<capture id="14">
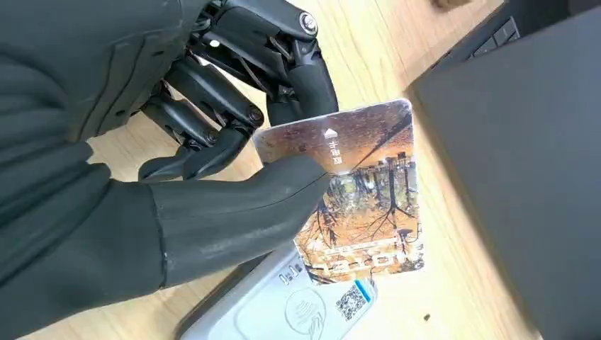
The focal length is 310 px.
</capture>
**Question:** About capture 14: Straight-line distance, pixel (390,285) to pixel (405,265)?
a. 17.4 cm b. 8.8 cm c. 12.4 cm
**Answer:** c.

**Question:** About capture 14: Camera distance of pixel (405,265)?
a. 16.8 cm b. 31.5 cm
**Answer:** a.

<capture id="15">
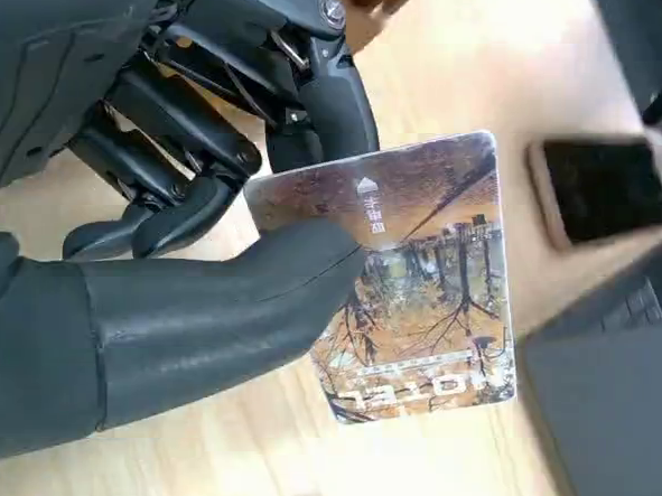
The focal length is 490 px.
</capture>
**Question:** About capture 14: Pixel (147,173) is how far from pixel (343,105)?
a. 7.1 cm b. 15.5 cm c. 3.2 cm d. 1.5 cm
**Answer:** b.

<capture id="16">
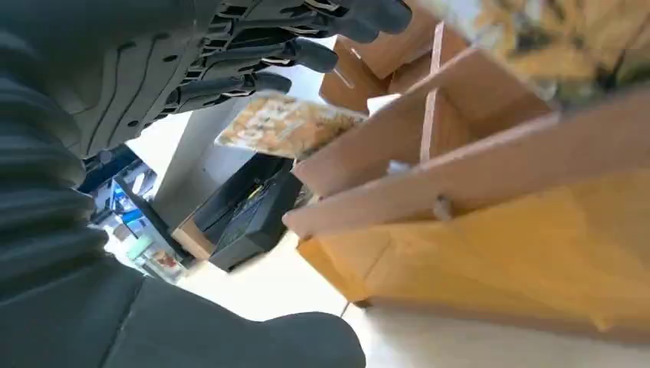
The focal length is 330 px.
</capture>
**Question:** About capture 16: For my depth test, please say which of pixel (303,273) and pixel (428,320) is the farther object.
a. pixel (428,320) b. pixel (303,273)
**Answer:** b.

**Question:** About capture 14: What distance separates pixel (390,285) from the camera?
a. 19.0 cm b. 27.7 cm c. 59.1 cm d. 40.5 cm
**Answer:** b.

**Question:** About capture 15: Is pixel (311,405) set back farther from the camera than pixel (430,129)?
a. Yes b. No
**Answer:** b.

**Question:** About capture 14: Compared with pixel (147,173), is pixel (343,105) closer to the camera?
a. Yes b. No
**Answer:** b.

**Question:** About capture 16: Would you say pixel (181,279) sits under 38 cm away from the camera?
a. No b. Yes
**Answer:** a.

